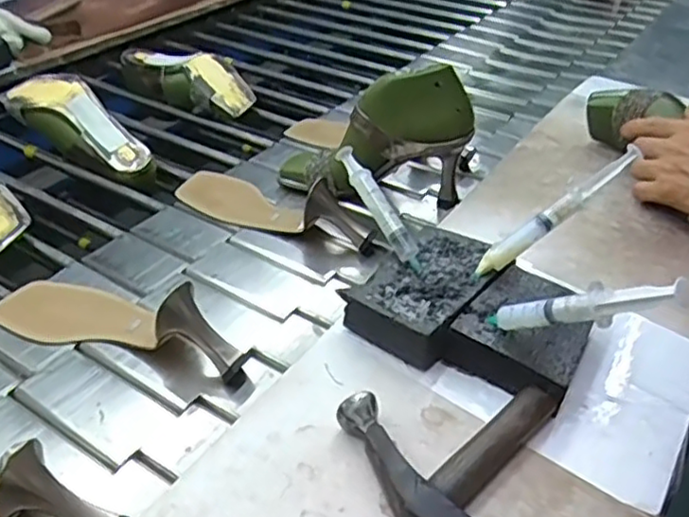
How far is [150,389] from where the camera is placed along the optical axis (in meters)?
0.547

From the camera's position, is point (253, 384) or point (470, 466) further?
point (253, 384)

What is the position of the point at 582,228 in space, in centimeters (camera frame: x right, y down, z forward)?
(22.4, -2.8, 64.2)

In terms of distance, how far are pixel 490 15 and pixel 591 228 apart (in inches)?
36.23

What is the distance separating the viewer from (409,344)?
480mm

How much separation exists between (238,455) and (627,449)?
9.88 inches

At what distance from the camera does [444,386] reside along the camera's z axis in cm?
47.8

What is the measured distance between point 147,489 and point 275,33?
997 millimetres

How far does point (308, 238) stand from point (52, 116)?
1.178 feet

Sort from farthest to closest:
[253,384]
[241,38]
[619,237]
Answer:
[241,38]
[619,237]
[253,384]

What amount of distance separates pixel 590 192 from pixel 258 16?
1.024 meters

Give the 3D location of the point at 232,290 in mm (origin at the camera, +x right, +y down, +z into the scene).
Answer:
(-106, 30, 644)

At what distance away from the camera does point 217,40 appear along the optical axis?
4.022ft

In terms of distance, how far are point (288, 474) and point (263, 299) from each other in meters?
0.247

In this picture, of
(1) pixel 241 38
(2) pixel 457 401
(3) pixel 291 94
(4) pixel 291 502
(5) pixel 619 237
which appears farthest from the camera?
(1) pixel 241 38

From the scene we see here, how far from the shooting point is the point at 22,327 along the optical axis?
0.593 meters

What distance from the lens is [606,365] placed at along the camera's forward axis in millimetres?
498

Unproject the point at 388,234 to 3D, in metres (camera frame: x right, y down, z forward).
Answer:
(0.035, -0.019, 0.544)

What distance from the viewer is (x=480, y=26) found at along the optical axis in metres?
1.364

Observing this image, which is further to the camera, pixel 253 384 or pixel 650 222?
pixel 650 222

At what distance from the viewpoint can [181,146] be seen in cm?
91.0

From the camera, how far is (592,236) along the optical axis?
2.088 ft
